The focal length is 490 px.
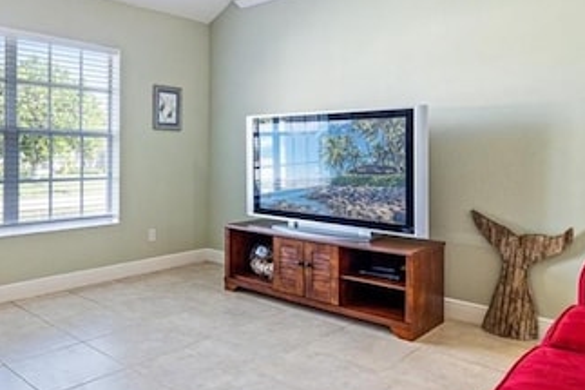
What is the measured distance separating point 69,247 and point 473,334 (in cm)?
311

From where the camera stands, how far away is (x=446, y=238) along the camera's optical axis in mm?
3833

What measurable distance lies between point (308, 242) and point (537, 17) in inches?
81.7

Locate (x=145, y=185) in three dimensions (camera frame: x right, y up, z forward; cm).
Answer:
(-145, 9, 463)

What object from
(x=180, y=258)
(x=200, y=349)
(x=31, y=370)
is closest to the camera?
(x=31, y=370)

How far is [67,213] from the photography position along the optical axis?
4087 millimetres

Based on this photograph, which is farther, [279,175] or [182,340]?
[279,175]

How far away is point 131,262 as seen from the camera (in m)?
4.53

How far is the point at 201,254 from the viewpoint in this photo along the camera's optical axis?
5241mm

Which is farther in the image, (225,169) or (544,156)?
(225,169)

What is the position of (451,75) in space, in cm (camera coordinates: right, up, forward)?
(109, 87, 373)

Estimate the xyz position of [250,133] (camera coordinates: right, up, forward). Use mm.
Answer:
(-381, 533, 4171)

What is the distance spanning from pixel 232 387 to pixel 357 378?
0.67 m

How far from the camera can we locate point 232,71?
4.97m

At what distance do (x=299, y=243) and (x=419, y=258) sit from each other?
2.75 ft

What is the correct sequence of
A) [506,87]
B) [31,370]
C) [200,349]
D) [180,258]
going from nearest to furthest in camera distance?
1. [31,370]
2. [200,349]
3. [506,87]
4. [180,258]

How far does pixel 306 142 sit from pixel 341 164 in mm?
342

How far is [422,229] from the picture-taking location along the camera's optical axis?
11.2 feet

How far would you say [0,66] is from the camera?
11.4 feet

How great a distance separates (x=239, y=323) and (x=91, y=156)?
81.4 inches

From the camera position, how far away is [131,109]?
173 inches

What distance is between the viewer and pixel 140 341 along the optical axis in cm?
301

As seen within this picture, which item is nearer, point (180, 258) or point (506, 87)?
point (506, 87)
